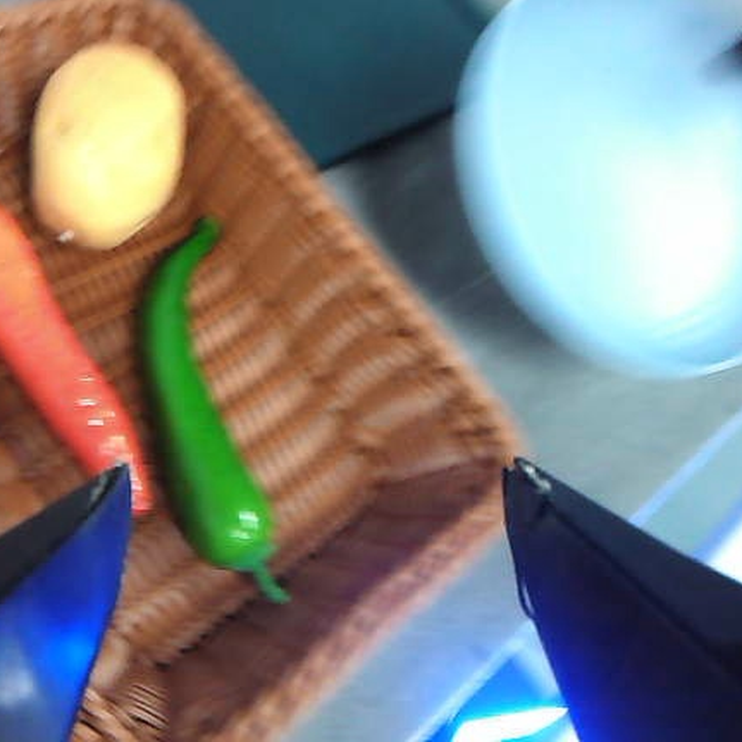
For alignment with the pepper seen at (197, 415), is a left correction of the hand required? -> yes
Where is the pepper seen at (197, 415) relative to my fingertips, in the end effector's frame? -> left 47 mm, then down 64 mm, then forward 154 mm
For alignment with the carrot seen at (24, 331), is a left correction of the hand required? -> yes
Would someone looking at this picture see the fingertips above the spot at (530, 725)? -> yes
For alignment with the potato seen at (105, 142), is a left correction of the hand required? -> yes
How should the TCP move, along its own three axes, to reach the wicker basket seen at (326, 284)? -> right 2 mm, then down 30 mm, then forward 213 mm
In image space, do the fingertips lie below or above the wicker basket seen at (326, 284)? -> below
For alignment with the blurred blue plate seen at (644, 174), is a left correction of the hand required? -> no
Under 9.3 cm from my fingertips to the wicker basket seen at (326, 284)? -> no
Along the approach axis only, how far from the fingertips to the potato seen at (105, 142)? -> 202 mm
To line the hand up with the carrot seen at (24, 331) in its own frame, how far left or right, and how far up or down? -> left 110 mm, then down 31 mm
